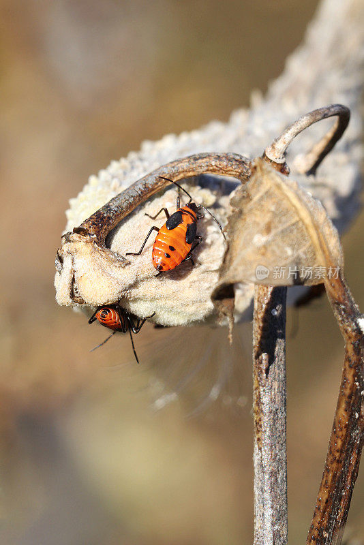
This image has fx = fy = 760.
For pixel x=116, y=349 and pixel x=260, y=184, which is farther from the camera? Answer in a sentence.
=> For pixel x=116, y=349 versus pixel x=260, y=184, the deeper object is pixel x=116, y=349.
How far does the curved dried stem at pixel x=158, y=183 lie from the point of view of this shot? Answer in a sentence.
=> Looking through the camera, the curved dried stem at pixel x=158, y=183 is about 4.3 inches away.
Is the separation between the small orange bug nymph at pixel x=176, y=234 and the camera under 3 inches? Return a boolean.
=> false
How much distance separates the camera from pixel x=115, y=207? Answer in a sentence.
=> Pixel x=115, y=207 is at a depth of 4.1 inches.
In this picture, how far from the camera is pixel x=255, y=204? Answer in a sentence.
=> The camera sees pixel x=255, y=204 at a depth of 3.8 inches.
